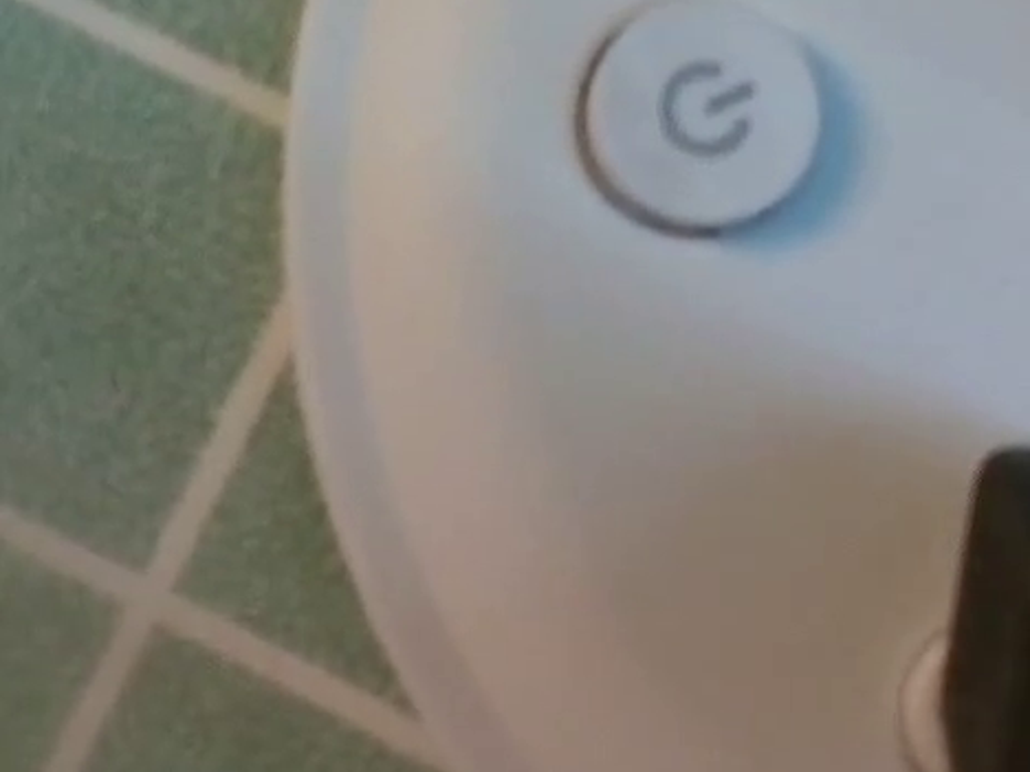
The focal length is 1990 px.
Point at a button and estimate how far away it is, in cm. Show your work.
Location: (698, 113)
Endpoints: (587, 79), (813, 154)
Apparent size = sqrt((813 - 587)^2 + (154 - 79)^2) = 238 px
Physical size: about 1.6 cm
Depth = focal length * physical size / apparent size = 1990 * 1.6 / 238 = 13.4 cm
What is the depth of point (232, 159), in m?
0.160
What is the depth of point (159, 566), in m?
0.156
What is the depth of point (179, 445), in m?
0.158
